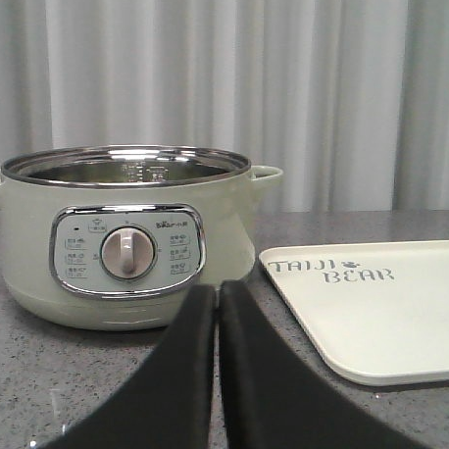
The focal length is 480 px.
how far the round knob at pixel (x=127, y=253) from gripper fingers -> Approx. 0.243m
if the hand moves 0.7m straight ahead, does it still fall short of the cream-white tray at pixel (x=408, y=312) -> No
Which way to the cream-white tray at pixel (x=408, y=312) from the tool tip, left or right? -> Right
